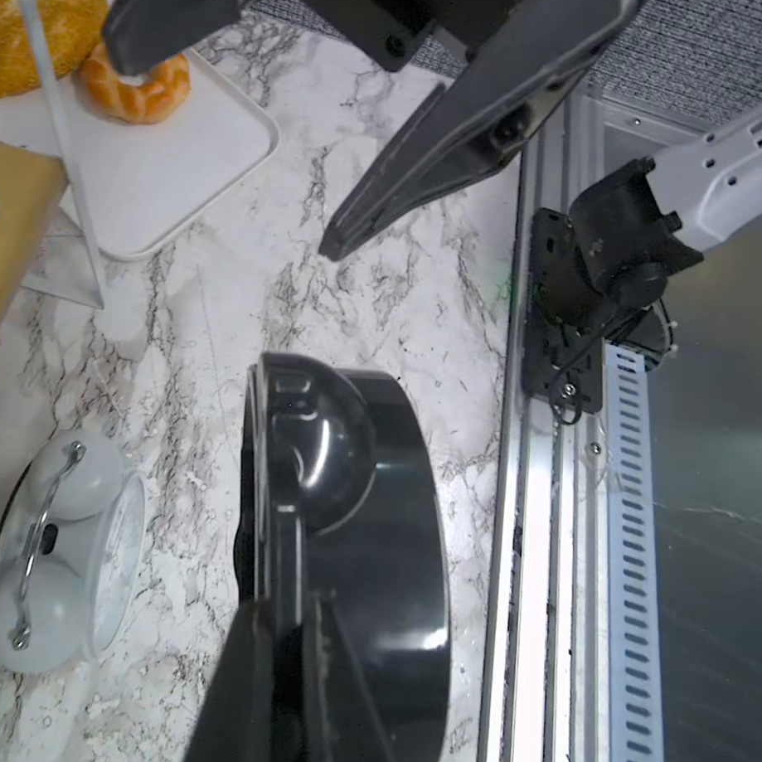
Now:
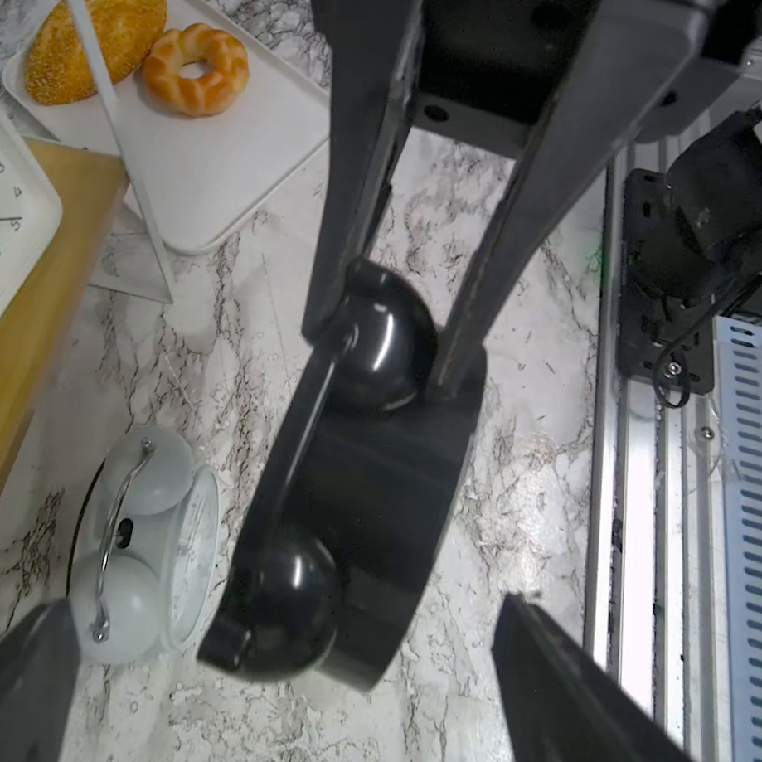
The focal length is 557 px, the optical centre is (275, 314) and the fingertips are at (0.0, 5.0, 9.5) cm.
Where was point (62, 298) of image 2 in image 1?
out of view
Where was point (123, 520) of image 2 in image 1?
[48, 525]
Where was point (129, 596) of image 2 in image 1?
[52, 602]
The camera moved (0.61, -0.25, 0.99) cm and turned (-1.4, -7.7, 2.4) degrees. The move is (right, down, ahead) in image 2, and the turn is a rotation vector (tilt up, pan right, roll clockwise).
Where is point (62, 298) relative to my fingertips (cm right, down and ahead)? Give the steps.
Match in image 1: out of view, so can't triangulate
Depth by eye ~ 30.1 cm
Right of the camera = (x - centre x) * depth / focal length = (62 - 275) * 30.1 / 557 = -11.5 cm
Down from the camera = (y - centre y) * depth / focal length = (298 - 314) * 30.1 / 557 = -0.9 cm
From the fingertips = (right, down, depth) - fingertips = (-11.5, -0.9, 30.1) - (0.0, 5.0, 9.5) = (-11.5, -5.9, 20.6) cm
Between the fingers? no
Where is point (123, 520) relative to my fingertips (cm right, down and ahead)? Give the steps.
Match in image 1: (48, 525)
Lens distortion: small, but non-square pixels can throw off triangulation
Depth by eye ~ 30.0 cm
Right of the camera ~ -8.2 cm
Down from the camera ~ 10.4 cm
From the fingertips = (right, down, depth) - fingertips = (-8.2, 10.4, 30.0) - (0.0, 5.0, 9.5) = (-8.2, 5.4, 20.5) cm
Between the fingers? no
